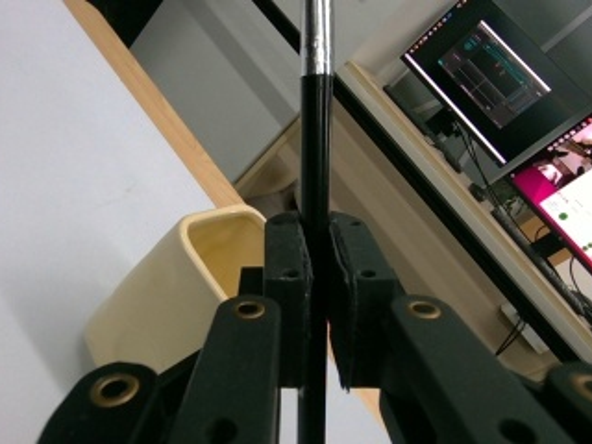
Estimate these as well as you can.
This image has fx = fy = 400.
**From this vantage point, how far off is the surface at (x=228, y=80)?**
1.53 m

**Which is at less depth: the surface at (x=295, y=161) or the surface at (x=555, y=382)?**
The surface at (x=555, y=382)

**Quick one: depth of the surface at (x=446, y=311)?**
0.07 m

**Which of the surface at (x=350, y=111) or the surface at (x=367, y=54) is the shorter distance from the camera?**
The surface at (x=350, y=111)

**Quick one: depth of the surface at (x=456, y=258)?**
1.31 m

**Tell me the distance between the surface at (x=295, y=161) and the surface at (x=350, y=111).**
0.48 m

